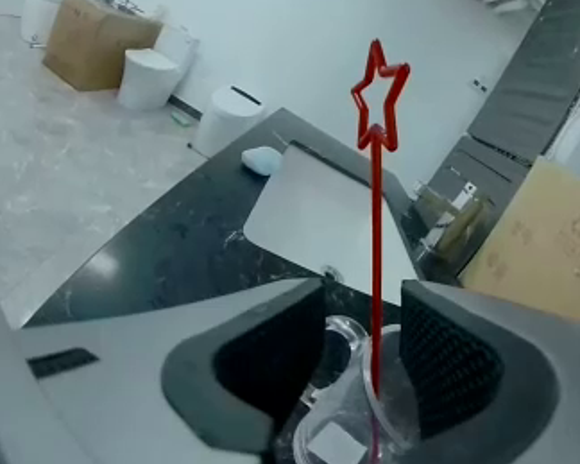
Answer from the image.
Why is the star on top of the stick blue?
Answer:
The star isn't blue; it's red.
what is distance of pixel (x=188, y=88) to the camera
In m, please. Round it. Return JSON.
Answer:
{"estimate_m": 2.5}
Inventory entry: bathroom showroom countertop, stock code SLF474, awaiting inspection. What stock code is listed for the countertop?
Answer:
The stock code listed is SLF474.
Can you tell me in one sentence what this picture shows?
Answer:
A gripper's two jaws are positioned around a red wand with a star-shaped top, above clear plastic items near a dark countertop with a white sink.
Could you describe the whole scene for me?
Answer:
The view looks past two gripper jaws with dark inner pads towards a black, marbled counter with a white basin set in it. A red stick topped with a star outline rises between the jaws, with clear plastic objects below. In the background are a pale floor, a white wall, a cardboard box and white bathroom-style fixtures.
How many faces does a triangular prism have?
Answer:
Five faces
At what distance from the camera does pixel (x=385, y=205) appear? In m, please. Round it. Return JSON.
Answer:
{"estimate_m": 0.7}
